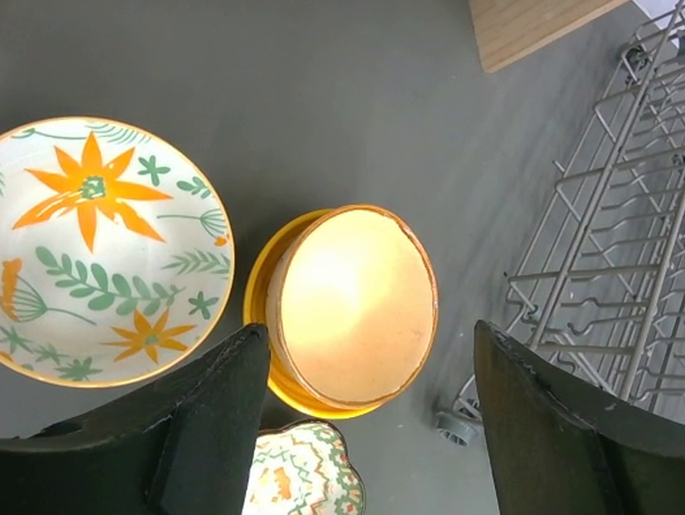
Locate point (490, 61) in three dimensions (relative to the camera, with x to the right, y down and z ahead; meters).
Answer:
(0.134, -0.177, 0.458)

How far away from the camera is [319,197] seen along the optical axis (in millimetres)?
364

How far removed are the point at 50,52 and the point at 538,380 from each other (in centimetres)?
30.8

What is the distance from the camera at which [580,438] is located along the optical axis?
0.069 m

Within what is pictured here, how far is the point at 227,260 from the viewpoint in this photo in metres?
0.262

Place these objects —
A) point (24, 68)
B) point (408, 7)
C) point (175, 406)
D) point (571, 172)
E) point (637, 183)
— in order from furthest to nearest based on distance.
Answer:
point (637, 183)
point (571, 172)
point (408, 7)
point (24, 68)
point (175, 406)

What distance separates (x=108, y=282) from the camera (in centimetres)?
27.1

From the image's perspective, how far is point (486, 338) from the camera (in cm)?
13.1

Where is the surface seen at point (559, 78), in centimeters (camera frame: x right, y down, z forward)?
(22.7, -18.6, 52.2)

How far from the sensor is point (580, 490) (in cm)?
7.0

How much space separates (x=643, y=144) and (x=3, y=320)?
644mm

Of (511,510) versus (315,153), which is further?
(315,153)

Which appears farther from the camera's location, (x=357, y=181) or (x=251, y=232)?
(x=357, y=181)

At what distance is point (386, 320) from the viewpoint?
0.311 metres

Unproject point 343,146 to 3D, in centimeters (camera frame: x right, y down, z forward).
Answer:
(0.1, -8.2, 37.9)

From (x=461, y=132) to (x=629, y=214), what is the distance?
0.856 feet

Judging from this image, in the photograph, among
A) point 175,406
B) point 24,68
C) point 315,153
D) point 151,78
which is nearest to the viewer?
point 175,406

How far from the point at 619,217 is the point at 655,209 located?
72 mm

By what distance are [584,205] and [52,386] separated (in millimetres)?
494

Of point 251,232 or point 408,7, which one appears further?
point 408,7

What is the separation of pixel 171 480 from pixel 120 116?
272mm

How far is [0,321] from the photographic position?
21.8 centimetres

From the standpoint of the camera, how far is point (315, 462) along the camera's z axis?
12.71 inches
